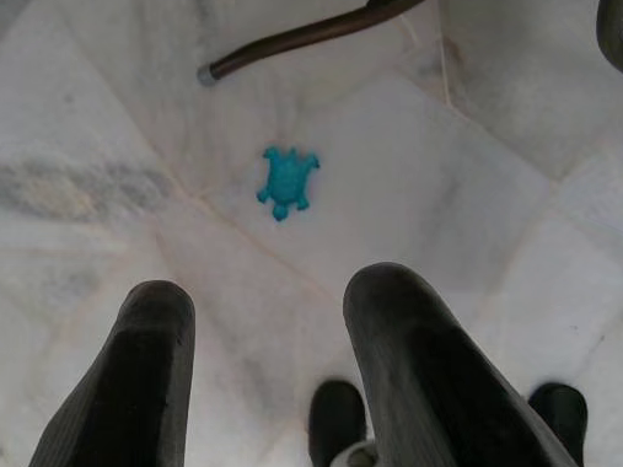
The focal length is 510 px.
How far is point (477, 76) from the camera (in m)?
0.645
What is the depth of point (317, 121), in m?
0.650
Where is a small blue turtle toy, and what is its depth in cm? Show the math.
Position in the image: (290, 168)
Endpoints: (281, 220), (293, 148)
Size in pixels = √((293 − 281)² + (220 − 148)²) = 73 px
Real size ≈ 9.2 cm
Distance = focal length × real size ÷ size in pixels = 510 × 9.2 ÷ 73 = 64.3 cm
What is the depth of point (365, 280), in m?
0.104
